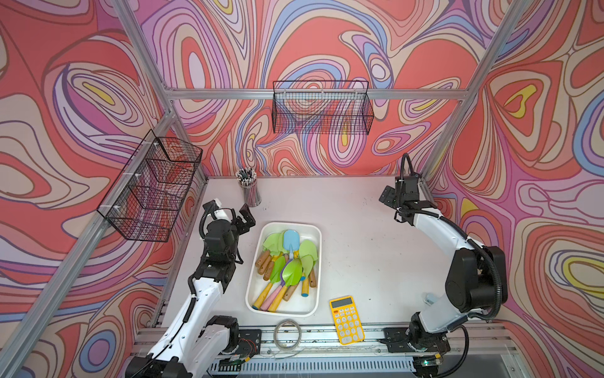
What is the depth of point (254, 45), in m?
0.811
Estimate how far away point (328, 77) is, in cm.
89.1
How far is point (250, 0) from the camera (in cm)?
71.5
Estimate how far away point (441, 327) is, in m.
0.600
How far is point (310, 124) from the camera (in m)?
1.036
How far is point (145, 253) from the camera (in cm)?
82.3
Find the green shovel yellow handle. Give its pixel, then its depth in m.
(291, 274), 0.850 m
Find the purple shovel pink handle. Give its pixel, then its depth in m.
(266, 305), 0.800 m
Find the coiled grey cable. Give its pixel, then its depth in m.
(276, 325), 0.765 m
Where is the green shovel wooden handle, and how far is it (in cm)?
(273, 244), 94.7 cm
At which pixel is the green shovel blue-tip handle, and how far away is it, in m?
(307, 264), 0.900 m
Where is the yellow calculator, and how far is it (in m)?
(349, 329), 0.769 m
